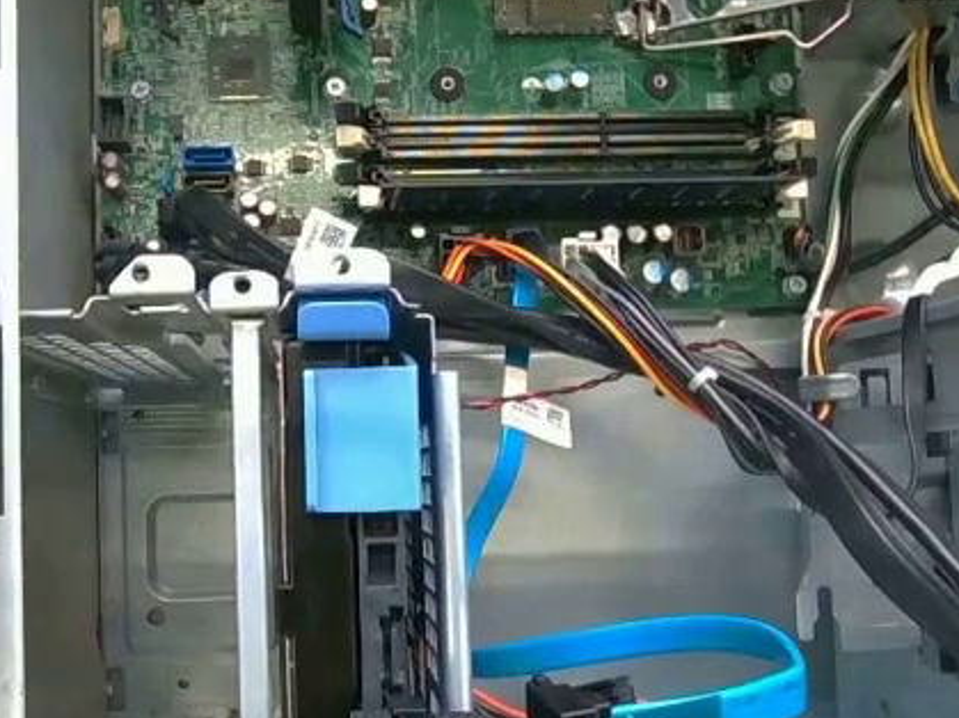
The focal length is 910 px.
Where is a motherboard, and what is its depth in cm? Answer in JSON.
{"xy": [383, 37], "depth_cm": 31.2}
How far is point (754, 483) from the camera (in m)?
0.327
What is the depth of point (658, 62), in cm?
31.6
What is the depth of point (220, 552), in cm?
31.5
